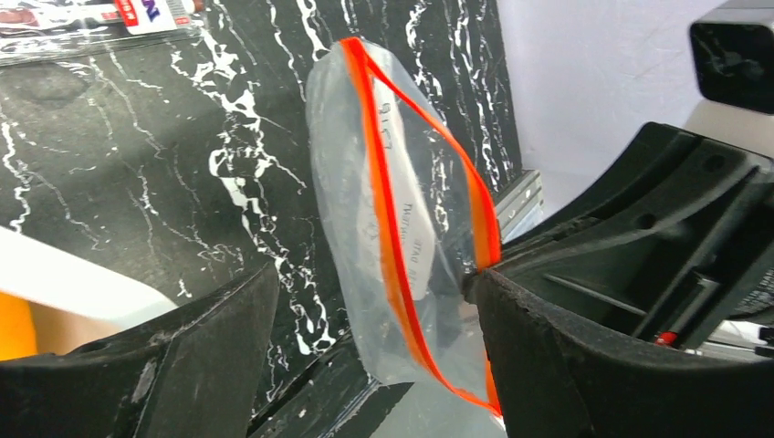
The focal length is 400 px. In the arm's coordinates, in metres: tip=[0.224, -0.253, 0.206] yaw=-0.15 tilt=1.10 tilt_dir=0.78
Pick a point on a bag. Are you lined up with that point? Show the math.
Bag: pixel (404, 200)
Spot straight below the gripper: (169, 236)
Offset right in the image ≈ 0.008 m
Offset up in the image ≈ 0.027 m
Image right, in the arm's axes = (cos(yaw), sin(yaw)) = (cos(-0.15), sin(-0.15)) = (0.989, -0.149)
Image up, in the arm's axes = (-sin(yaw), cos(yaw)) = (0.149, 0.989)
Move = offset right × image right + offset up × image up = 0.008 × (0.989, -0.149) + 0.027 × (0.149, 0.989) = (0.012, 0.026) m
Goal = tip + move = (0.224, -0.253) + (0.012, 0.026) = (0.236, -0.227) m
Length of the move = √(0.012² + 0.026²) = 0.029 m
Lined up (within 0.02 m)? 0.029 ≥ 0.02, so no
